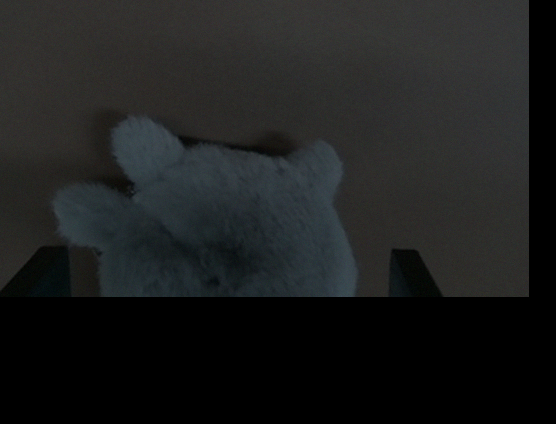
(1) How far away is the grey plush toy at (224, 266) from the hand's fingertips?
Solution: 0.9 cm
